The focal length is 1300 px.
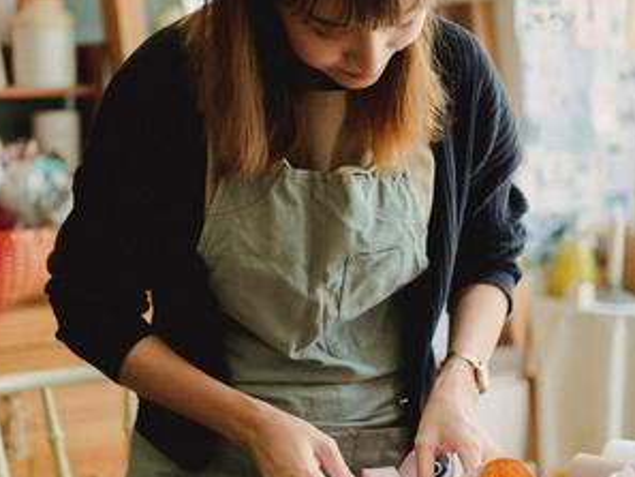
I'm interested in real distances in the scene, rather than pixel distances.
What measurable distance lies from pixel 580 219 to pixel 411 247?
257 cm

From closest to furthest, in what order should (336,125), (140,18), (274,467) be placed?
(274,467)
(336,125)
(140,18)

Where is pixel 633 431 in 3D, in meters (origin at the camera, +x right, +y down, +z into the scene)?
(0.86, 0.52, 3.57)

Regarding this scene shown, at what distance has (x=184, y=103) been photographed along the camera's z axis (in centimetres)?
152

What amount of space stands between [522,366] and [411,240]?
91.6 inches

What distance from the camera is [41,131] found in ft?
10.8

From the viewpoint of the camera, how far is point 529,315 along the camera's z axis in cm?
385

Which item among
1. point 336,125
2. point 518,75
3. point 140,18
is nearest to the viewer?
point 336,125

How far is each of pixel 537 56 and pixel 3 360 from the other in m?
1.99

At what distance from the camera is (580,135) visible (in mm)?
4063

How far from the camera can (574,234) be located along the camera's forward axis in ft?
13.3

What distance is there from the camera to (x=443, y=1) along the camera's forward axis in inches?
154

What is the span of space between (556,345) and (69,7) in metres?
1.64

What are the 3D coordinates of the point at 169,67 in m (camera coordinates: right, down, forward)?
(-0.17, -0.20, 1.53)

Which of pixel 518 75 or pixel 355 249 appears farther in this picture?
pixel 518 75

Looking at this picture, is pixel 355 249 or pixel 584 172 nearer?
pixel 355 249

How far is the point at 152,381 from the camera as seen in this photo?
4.85 ft

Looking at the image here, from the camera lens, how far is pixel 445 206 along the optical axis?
1627mm

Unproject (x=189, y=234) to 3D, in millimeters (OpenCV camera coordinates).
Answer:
(-153, -5, 1545)

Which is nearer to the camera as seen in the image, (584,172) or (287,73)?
(287,73)

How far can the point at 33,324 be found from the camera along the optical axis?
9.29 ft

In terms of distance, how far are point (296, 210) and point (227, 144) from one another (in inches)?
4.7

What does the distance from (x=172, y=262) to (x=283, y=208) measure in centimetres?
15
